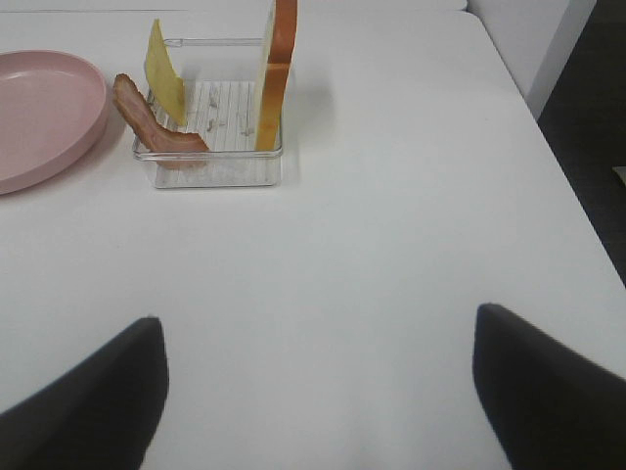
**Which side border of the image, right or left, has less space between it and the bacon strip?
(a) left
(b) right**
(a) left

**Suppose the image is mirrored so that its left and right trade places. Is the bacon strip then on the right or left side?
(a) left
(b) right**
(b) right

